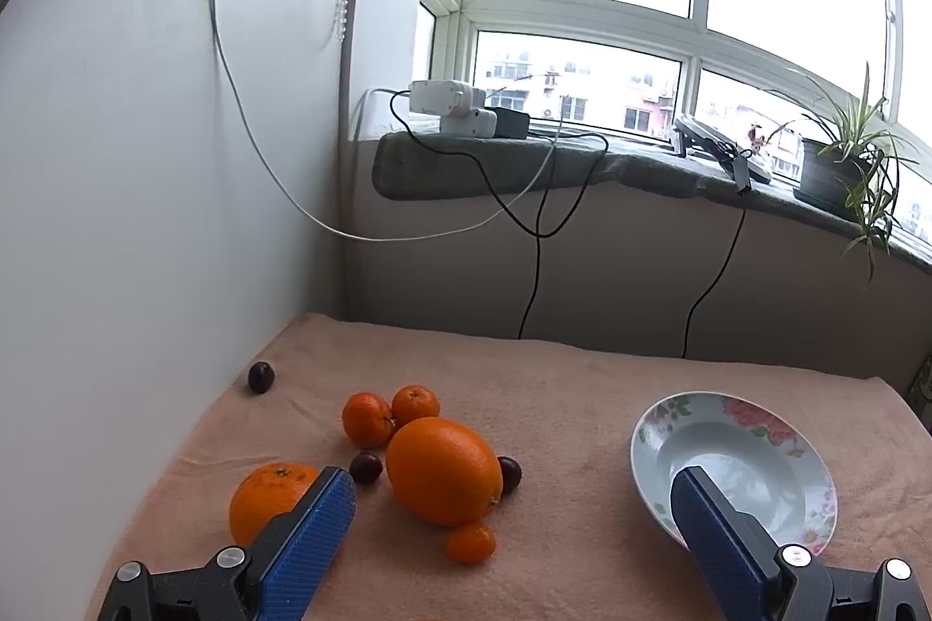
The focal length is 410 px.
[request] width of the large orange at (444, 473) in cm? Reply in plain English.
[reply] Probably around 7.4 cm.
[request] which is nearer, the plate at (760, 461) or the large orange at (444, 473)
Reply in plain English.
[reply] The large orange is nearer.
